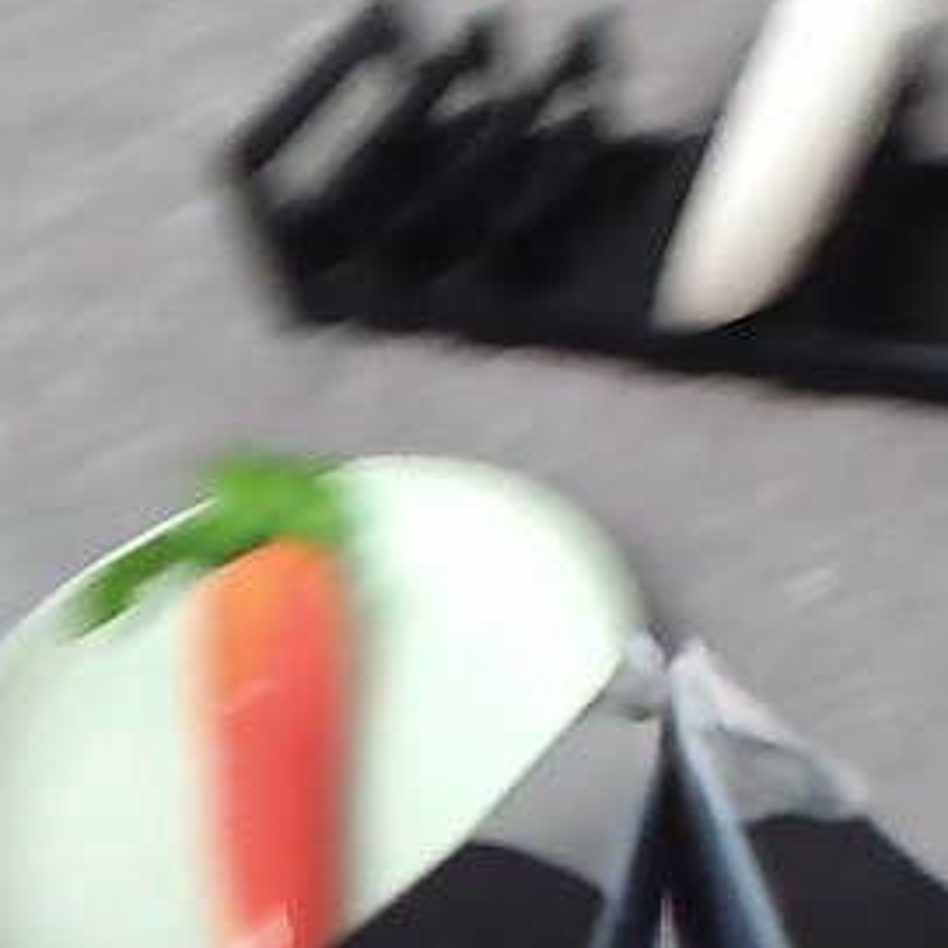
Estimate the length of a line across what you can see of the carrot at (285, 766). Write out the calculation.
Actual size ≈ 3.6 cm
Opposite edges: (206, 769), (342, 765)
Size in the image = sqrt((342 - 206)^2 + (769 - 765)^2) = 136 px
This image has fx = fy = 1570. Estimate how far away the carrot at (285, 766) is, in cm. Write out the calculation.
Distance from the camera = focal length * actual size / size in the image = 1570 * 3.6 / 136 = 41.6 cm
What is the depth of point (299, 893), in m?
0.391
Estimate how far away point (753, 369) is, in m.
0.526
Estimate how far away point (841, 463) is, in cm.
49.9
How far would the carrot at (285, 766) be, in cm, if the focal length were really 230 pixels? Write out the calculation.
Distance from the camera = focal length * actual size / size in the image = 230 * 3.6 / 136 = 6.1 cm
